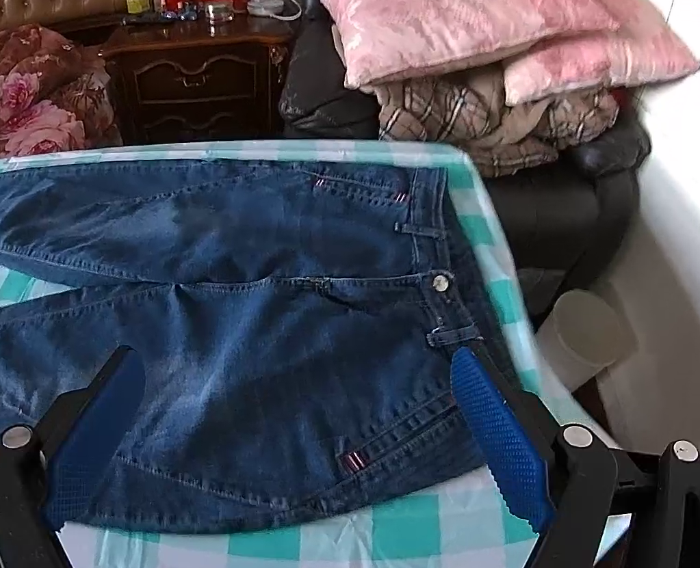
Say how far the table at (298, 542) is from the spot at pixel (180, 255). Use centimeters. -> 30.8
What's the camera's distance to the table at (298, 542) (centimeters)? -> 29.1
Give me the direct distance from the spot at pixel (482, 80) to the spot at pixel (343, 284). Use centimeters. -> 58.7
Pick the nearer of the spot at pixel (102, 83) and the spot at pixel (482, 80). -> spot at pixel (482, 80)
